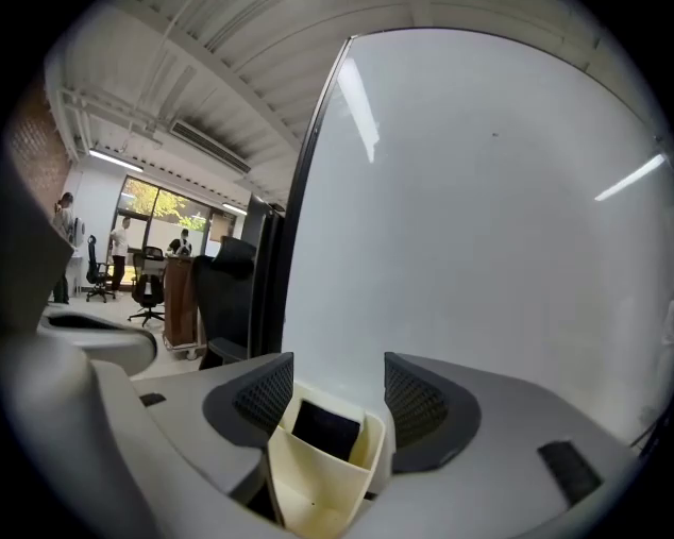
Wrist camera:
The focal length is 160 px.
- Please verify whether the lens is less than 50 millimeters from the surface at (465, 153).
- No
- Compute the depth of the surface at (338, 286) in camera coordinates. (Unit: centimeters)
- That's 13.5 centimeters.
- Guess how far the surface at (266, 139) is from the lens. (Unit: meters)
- That's 1.912 meters.
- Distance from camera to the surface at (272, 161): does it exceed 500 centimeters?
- No
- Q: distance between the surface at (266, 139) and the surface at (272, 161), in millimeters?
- approx 493 millimeters
